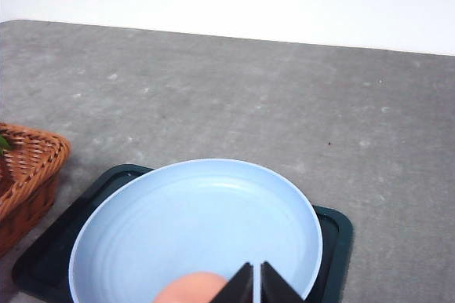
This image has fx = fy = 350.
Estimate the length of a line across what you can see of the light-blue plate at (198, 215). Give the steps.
Real span: about 19.3 cm
Edges: (69, 271), (320, 239)
Span in the image = sqrt((320 - 69)^2 + (271 - 239)^2) = 253 px
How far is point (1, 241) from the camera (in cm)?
30.6
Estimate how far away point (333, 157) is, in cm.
40.1
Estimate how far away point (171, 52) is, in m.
0.62
